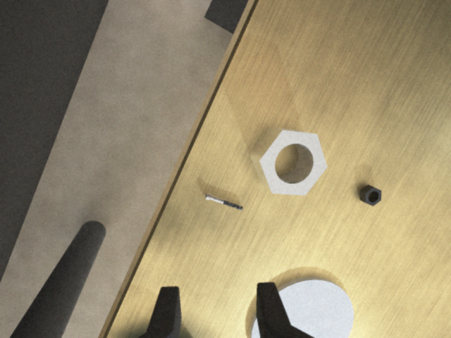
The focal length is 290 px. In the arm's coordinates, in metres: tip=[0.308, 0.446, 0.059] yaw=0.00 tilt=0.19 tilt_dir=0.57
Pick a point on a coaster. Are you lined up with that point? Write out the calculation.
Coaster: at (315, 308)
Spot straight below the gripper: (206, 257)
Gap right in the image ≈ 0.082 m
Gap up in the image ≈ -0.052 m
Image right, in the arm's axes = (cos(yaw), sin(yaw)) = (cos(0.00), sin(0.00)) = (1.000, 0.000)
Image up, in the arm's axes = (-sin(yaw), cos(yaw)) = (0.000, 1.000)
Move = gap right × image right + gap up × image up = 0.082 × (1.000, 0.000) + (-0.052) × (0.000, 1.000) = (0.082, -0.052) m
Target = tip + move = (0.308, 0.446) + (0.082, -0.052) = (0.390, 0.394) m
Length of the move = √(0.082² + (-0.052)²) = 0.097 m
Lined up (within 0.02 m)? 0.097 ≥ 0.02, so no
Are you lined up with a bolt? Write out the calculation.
Bolt: at (223, 201)
Spot straight below the gripper: (206, 257)
Gap right in the image ≈ 0.011 m
Gap up in the image ≈ 0.041 m
Image right, in the arm's axes = (cos(yaw), sin(yaw)) = (cos(0.00), sin(0.00)) = (1.000, 0.000)
Image up, in the arm's axes = (-sin(yaw), cos(yaw)) = (0.000, 1.000)
Move = gap right × image right + gap up × image up = 0.011 × (1.000, 0.000) + 0.041 × (0.000, 1.000) = (0.011, 0.041) m
Target = tip + move = (0.308, 0.446) + (0.011, 0.041) = (0.319, 0.487) m
Length of the move = √(0.011² + 0.041²) = 0.042 m
Lined up (within 0.02 m)? 0.042 ≥ 0.02, so no
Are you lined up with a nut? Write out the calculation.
Nut: at (303, 168)
Spot straight below the gripper: (206, 257)
Gap right in the image ≈ 0.063 m
Gap up in the image ≈ 0.061 m
Image right, in the arm's axes = (cos(yaw), sin(yaw)) = (cos(0.00), sin(0.00)) = (1.000, 0.000)
Image up, in the arm's axes = (-sin(yaw), cos(yaw)) = (0.000, 1.000)
Move = gap right × image right + gap up × image up = 0.063 × (1.000, 0.000) + 0.061 × (0.000, 1.000) = (0.063, 0.061) m
Target = tip + move = (0.308, 0.446) + (0.063, 0.061) = (0.371, 0.507) m
Length of the move = √(0.063² + 0.061²) = 0.088 m
Lined up (within 0.02 m)? 0.088 ≥ 0.02, so no
